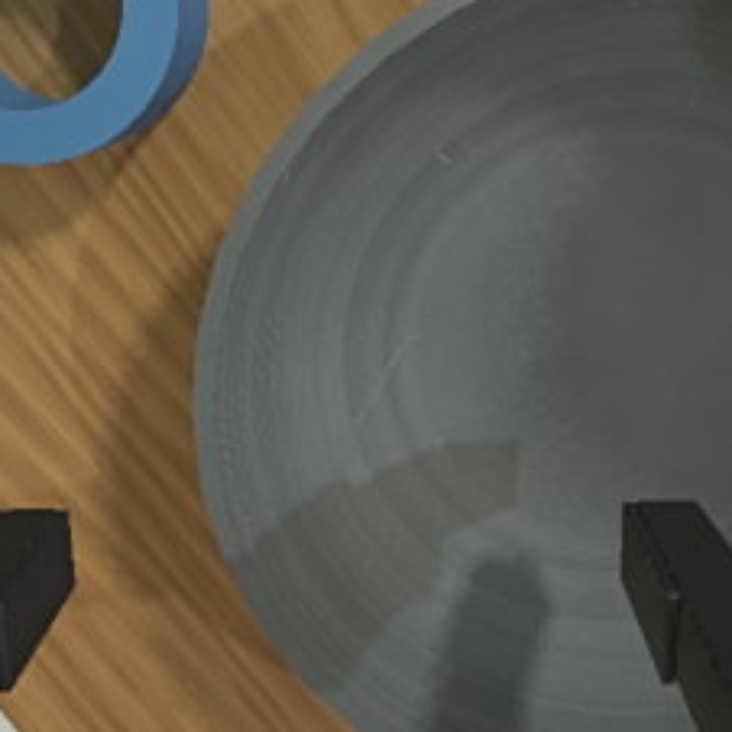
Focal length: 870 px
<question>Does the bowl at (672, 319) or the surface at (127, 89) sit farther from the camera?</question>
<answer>The bowl at (672, 319) is the farther one.</answer>
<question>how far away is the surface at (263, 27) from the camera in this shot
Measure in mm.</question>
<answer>Its depth is about 138 millimeters.</answer>
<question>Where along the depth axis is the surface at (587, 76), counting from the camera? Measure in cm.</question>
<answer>It's roughly 12.7 centimeters from the lens.</answer>
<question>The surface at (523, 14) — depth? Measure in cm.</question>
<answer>11.3 centimeters or so.</answer>
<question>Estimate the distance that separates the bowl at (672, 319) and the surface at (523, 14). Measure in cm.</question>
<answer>It's about 6.2 centimeters.</answer>
